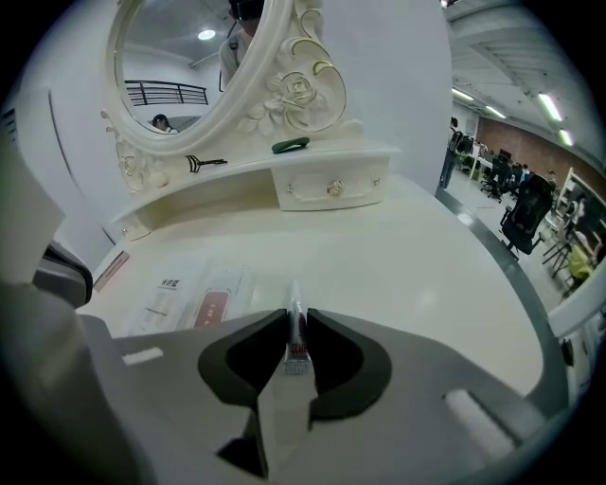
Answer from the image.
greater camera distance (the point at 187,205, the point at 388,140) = point at 187,205
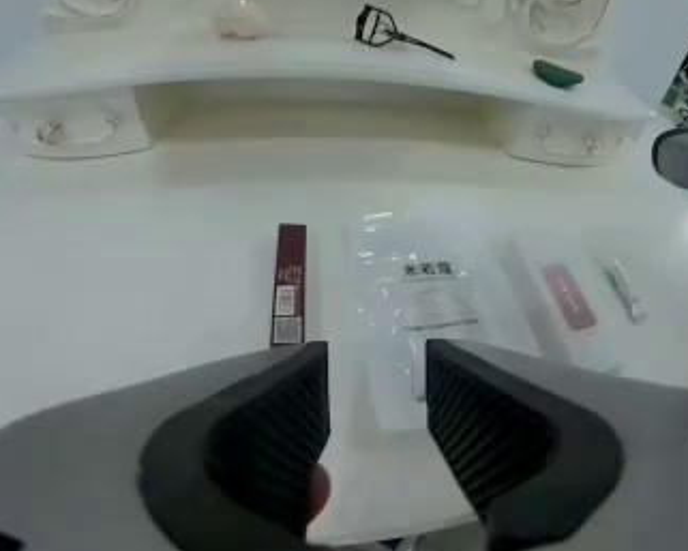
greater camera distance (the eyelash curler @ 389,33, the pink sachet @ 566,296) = eyelash curler
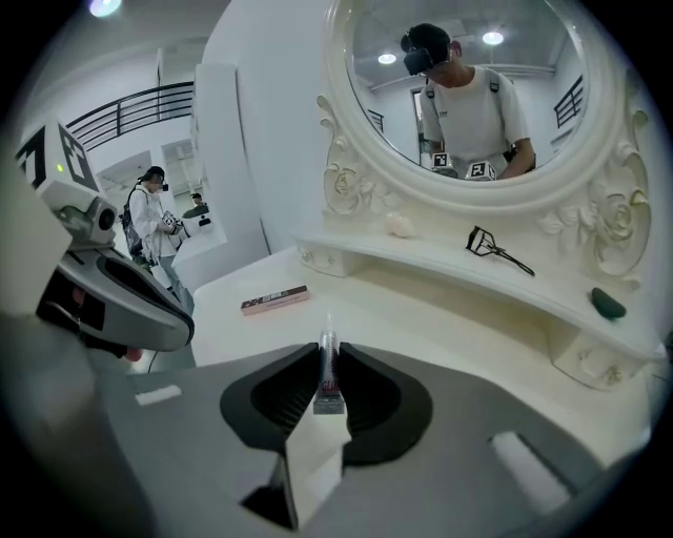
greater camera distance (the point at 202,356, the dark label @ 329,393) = point at 202,356
